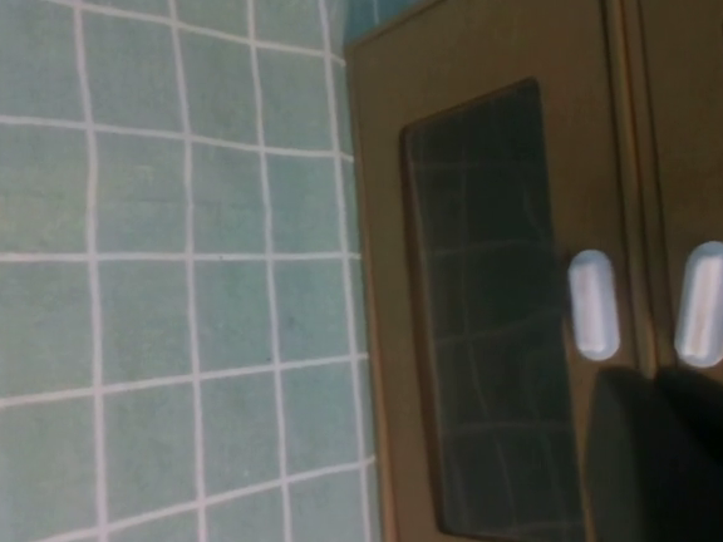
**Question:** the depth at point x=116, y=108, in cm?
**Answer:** 30.2

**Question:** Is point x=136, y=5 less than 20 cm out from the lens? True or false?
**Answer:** False

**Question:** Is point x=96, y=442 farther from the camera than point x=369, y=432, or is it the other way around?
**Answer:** point x=369, y=432

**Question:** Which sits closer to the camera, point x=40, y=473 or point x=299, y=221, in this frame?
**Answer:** point x=40, y=473

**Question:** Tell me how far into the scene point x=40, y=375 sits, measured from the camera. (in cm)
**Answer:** 26.7

